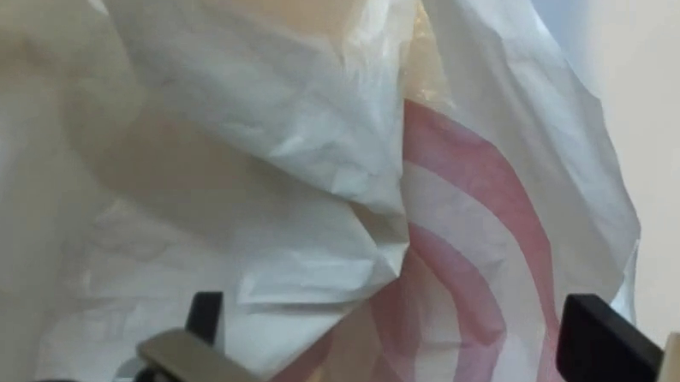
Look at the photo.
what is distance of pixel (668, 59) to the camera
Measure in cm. Around 28.9 centimeters.
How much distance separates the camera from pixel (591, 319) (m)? About 0.153 meters from the camera.
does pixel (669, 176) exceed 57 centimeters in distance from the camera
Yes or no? No
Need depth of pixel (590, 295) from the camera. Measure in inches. 6.4 inches, roughly.
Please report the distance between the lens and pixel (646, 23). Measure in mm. Somewhere near 283 millimeters.
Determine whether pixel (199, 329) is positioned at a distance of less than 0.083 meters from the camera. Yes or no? No
